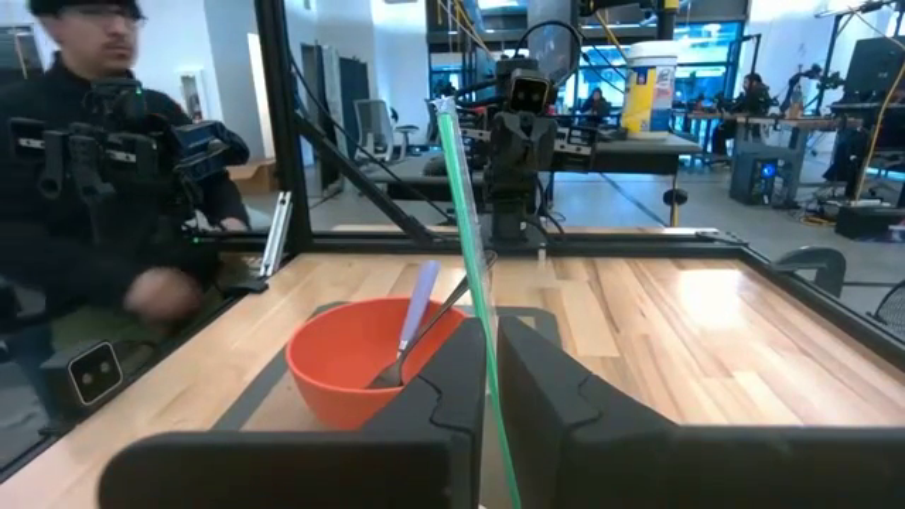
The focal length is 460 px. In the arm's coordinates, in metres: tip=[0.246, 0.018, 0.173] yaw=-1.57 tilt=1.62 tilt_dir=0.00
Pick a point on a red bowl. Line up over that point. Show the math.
Red bowl: at (347, 359)
Where the gripper would land: below the image
Offset right in the image ≈ -0.104 m
Offset up in the image ≈ 0.258 m
Image right, in the arm's axes = (cos(yaw), sin(yaw)) = (cos(-1.57), sin(-1.57)) = (0.001, -1.000)
Image up, in the arm's axes = (-sin(yaw), cos(yaw)) = (1.000, 0.001)
Move = offset right × image right + offset up × image up = -0.104 × (0.001, -1.000) + 0.258 × (1.000, 0.001) = (0.258, 0.104) m
New position = tip + move = (0.246, 0.018) + (0.258, 0.104) = (0.504, 0.122) m
Distance to move = √(0.258² + 0.104²) = 0.278 m
Lined up before moving (within 0.02 m)? 0.278 ≥ 0.02, so no
